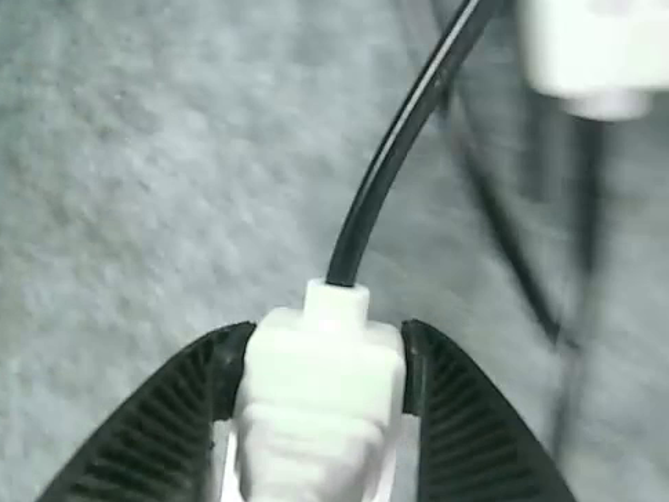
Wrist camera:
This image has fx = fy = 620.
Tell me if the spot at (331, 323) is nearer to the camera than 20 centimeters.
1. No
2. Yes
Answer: 2. Yes
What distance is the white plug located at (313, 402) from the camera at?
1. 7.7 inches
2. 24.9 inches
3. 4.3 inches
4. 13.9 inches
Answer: 3. 4.3 inches
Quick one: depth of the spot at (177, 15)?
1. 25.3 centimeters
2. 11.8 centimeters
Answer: 2. 11.8 centimeters
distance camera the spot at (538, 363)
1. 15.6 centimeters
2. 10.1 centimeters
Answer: 1. 15.6 centimeters
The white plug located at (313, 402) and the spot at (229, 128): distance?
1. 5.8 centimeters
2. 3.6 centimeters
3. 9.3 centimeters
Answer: 1. 5.8 centimeters
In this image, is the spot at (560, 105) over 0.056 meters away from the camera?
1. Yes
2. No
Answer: 1. Yes
